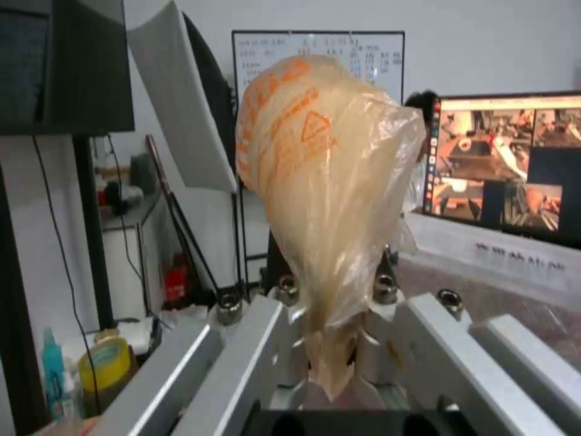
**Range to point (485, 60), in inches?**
130.4 in

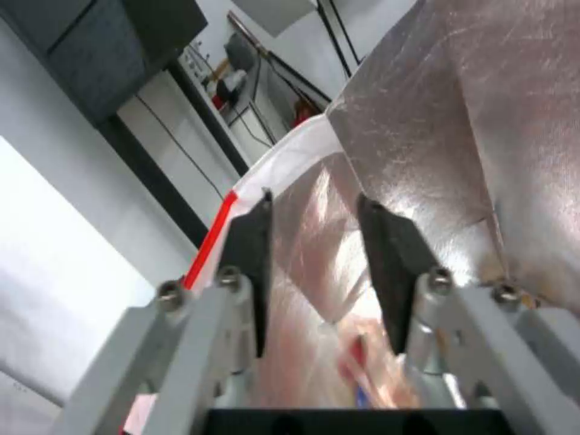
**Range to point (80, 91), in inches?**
25.1 in

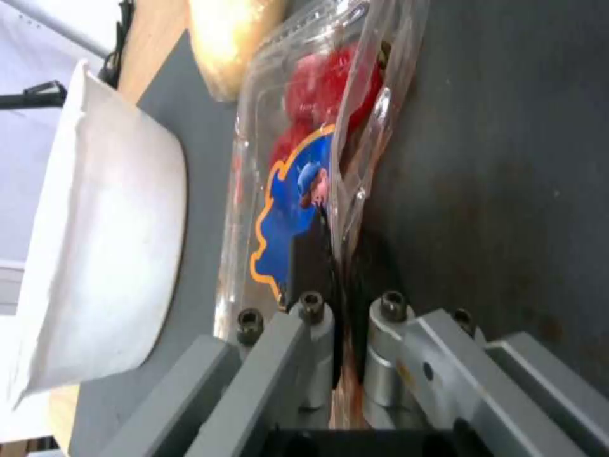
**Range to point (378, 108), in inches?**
5.3 in

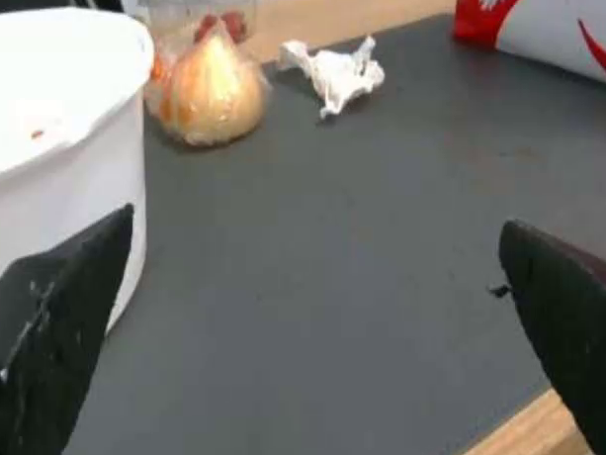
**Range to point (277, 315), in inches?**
9.6 in

